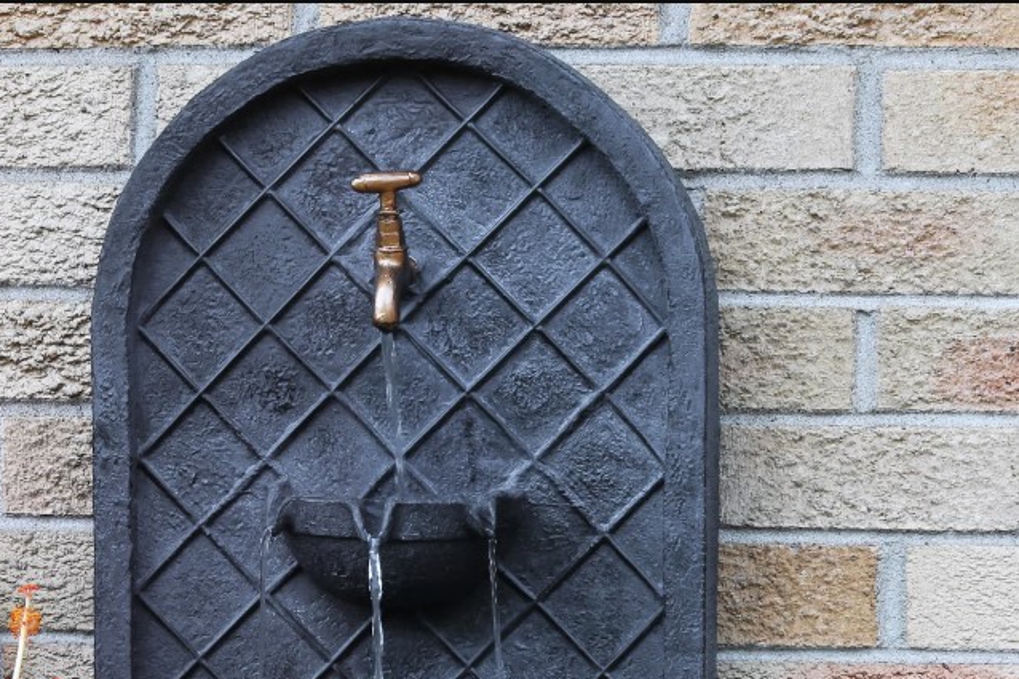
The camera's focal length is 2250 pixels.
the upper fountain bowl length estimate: 0.4 ft
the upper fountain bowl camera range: 4.4 ft
